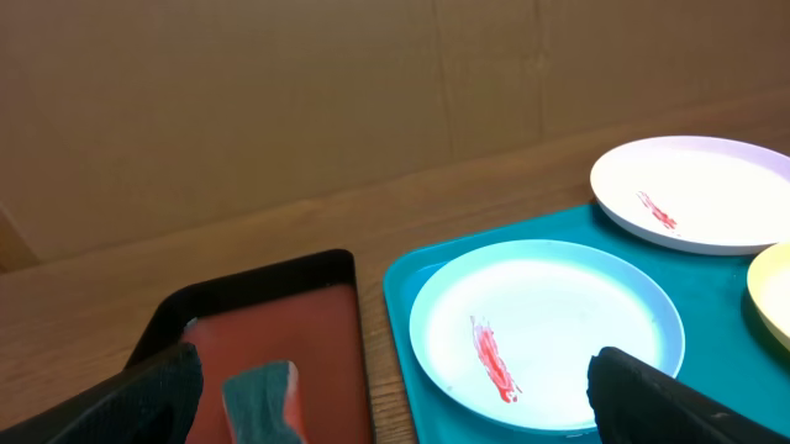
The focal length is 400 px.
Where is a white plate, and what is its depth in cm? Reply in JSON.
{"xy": [563, 301], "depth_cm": 32.4}
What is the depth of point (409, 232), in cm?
47.4
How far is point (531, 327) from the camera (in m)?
0.308
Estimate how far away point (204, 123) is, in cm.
55.8
